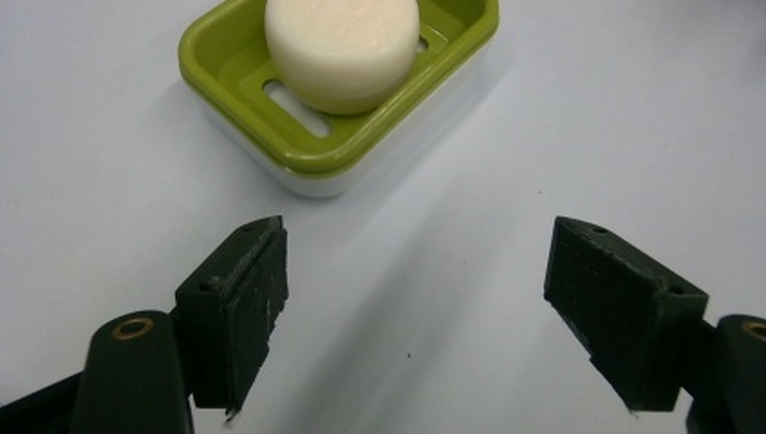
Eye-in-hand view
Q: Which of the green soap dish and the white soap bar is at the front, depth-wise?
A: The white soap bar
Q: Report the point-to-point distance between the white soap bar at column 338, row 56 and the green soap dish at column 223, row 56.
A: Roughly 0.062 m
